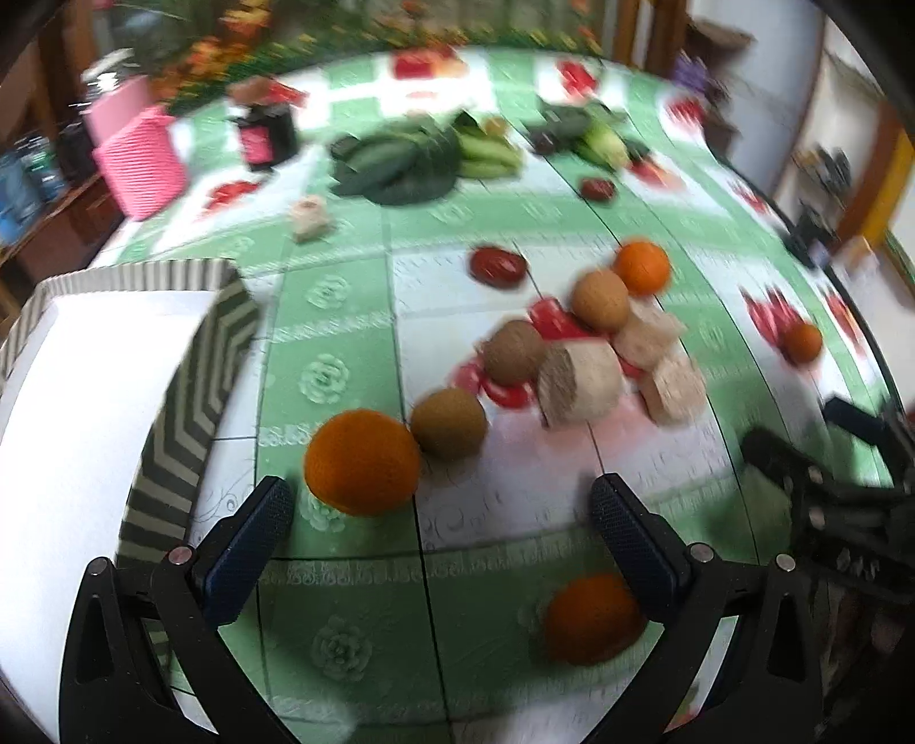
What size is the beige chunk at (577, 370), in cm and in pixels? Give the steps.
Actual size ≈ 2.7 cm
Edge pixels: (573, 339), (585, 420)
Size in pixels = √((585 - 573)² + (420 - 339)²) = 82 px
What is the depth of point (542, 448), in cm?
12.0
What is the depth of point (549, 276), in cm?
16.6
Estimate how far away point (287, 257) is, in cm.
17.6
